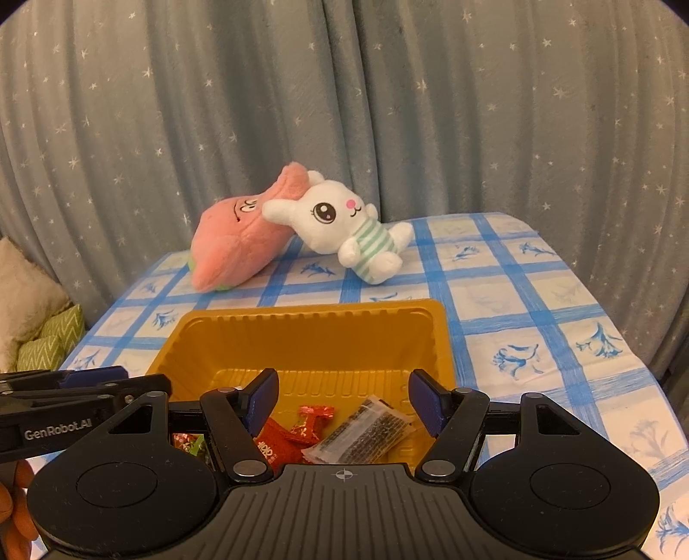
For this image, is point <545, 317> less than 10 centimeters away from the camera? (Y/N)
N
Is the starry grey curtain at <387, 108> more distant from the camera than 40 centimeters? (Y/N)
Y
If I'm looking through this camera, how far away is the red foil candy at <312, 420>? I need it in centimetres. No need to be exact.
26 centimeters, roughly.
What is the distance between the camera and the red packet at <274, 444>? I need it in centimetres. No need to be exact.
I'd estimate 23 centimeters.
Is it more than 23 centimeters from the camera to the pink plush at <235, 241>? (Y/N)
Y
checking depth order, point <511, 247> or the dark seeded snack bar at <365, 431> nearer the camera?
The closer one is the dark seeded snack bar at <365, 431>.
Depth reading at the blue-checked worktop at <516, 302>? I need it in centimetres. No need to be exact.
35 centimeters or so.
Distance of the yellow tray at <310, 321> from the lens? I need it in centimetres. No need to be exact.
Close to 30 centimeters.
